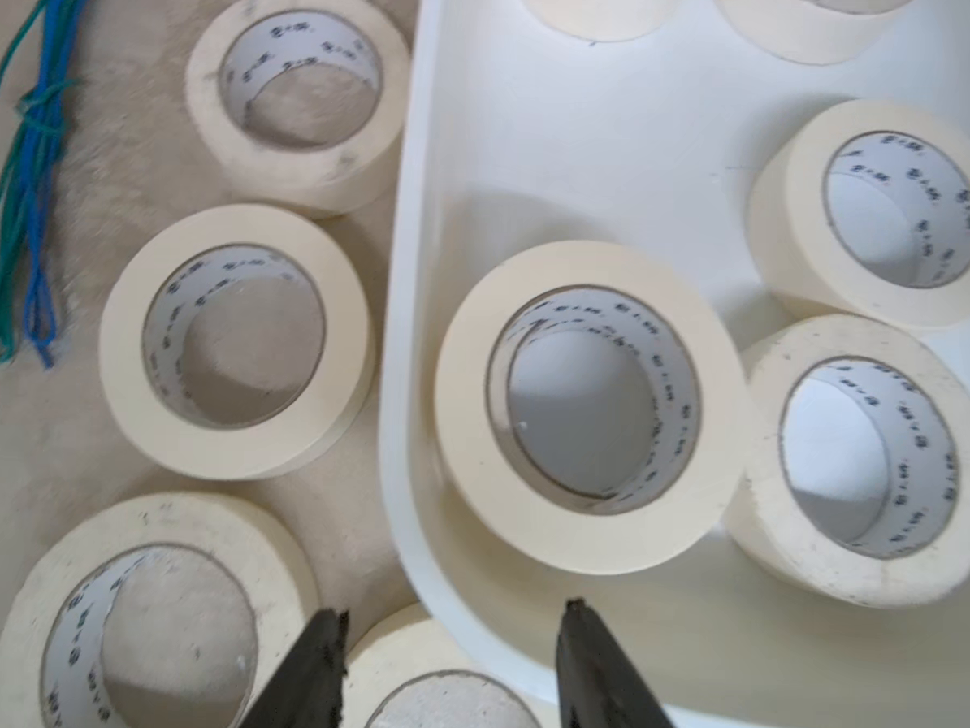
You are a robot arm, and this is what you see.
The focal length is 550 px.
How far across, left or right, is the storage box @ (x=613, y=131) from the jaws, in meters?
right 0.089 m
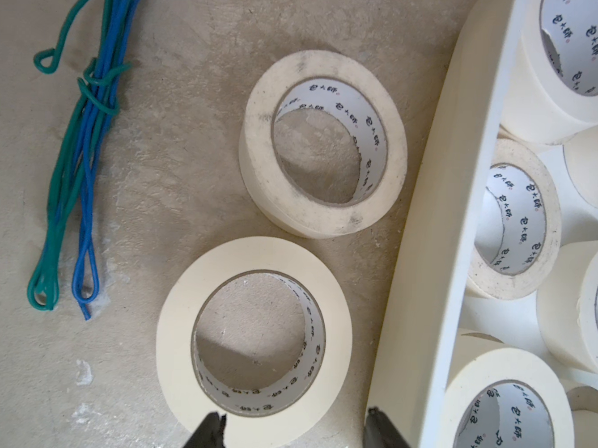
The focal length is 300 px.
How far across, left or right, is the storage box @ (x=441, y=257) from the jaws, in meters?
right 0.078 m
